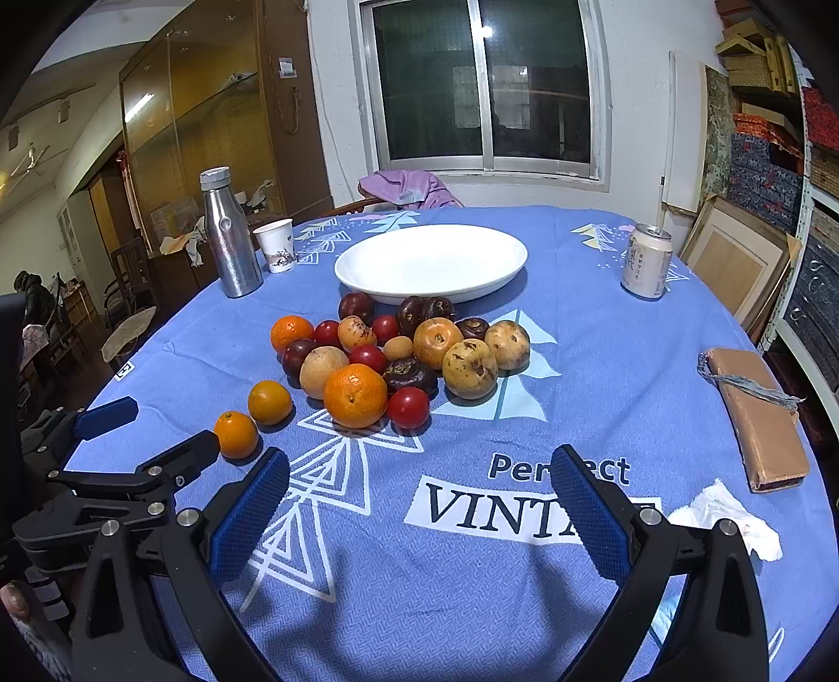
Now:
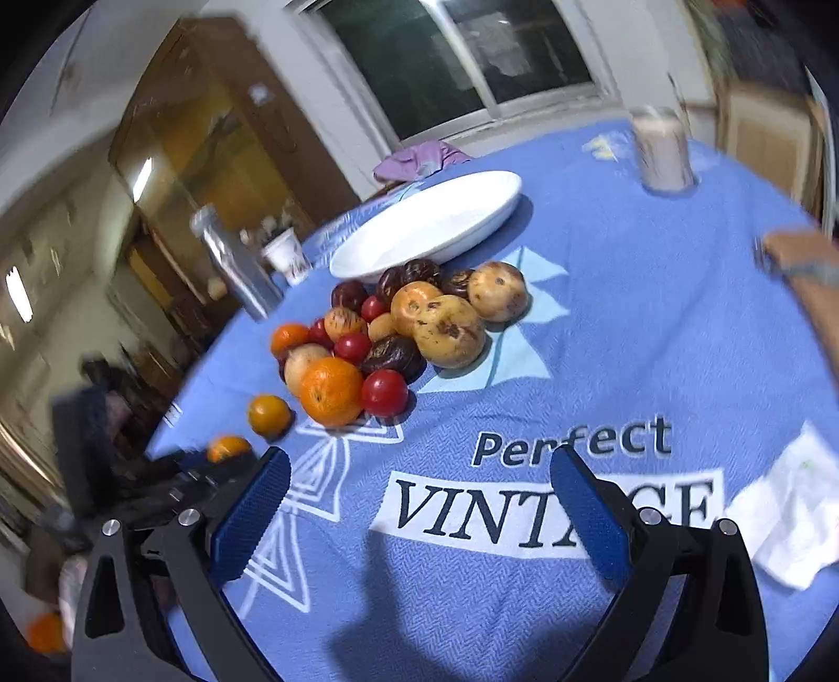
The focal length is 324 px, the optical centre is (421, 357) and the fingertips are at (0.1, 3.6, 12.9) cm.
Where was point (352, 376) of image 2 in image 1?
[383, 387]
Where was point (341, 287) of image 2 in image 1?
[353, 296]
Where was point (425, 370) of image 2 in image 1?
[438, 394]
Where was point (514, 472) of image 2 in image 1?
[523, 484]
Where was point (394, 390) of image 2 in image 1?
[421, 407]
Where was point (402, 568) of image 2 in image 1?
[441, 555]
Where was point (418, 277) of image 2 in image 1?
[440, 314]
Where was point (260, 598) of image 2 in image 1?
[271, 590]
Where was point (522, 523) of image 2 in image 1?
[534, 520]
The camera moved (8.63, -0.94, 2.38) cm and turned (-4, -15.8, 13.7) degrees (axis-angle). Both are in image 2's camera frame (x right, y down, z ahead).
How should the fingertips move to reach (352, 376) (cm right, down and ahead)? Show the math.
Match in image 1: (383, 387)
Lens distortion: small
Without the rotation = (383, 387) rotated by (4, 15.8, -13.7) degrees = (478, 362)
Disparity in x = 478 - 352 = 126 px
Pixels from centre = 478 - 421 = 57 px
Depth = (focal length * move right - pixels from centre * move ahead) / disparity = (324 * 8.63 - 57 * 2.38) / 126 = (2796.12 - 135.66) / 126 = 2660.46 / 126 = 21.1 cm
Right of the camera = (x - centre x) * depth / focal length = (352 - 421) * 21.1 / 324 = -4.5 cm
Down from the camera = (y - centre y) * depth / focal length = (376 - 357) * 21.1 / 324 = 1.2 cm
Offset = (right, down, depth) - fingertips = (-4.5, 1.2, 21.1) - (0.1, 3.6, 12.9) = (-4.6, -2.4, 8.2) cm
Between the fingers? no
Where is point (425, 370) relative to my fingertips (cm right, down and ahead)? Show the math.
Match in image 1: (438, 394)
Lens distortion: small
Without the rotation = (438, 394) rotated by (4, 15.8, -13.7) degrees = (536, 356)
Disparity in x = 536 - 425 = 111 px
Pixels from centre = 536 - 421 = 115 px
Depth = (focal length * move right - pixels from centre * move ahead) / disparity = (324 * 8.63 - 115 * 2.38) / 111 = (2796.12 - 273.7) / 111 = 2522.42 / 111 = 22.7 cm
Right of the camera = (x - centre x) * depth / focal length = (425 - 421) * 22.7 / 324 = 0.3 cm
Down from the camera = (y - centre y) * depth / focal length = (370 - 357) * 22.7 / 324 = 0.9 cm
Offset = (right, down, depth) - fingertips = (0.3, 0.9, 22.7) - (0.1, 3.6, 12.9) = (0.2, -2.7, 9.8) cm
Between the fingers? no
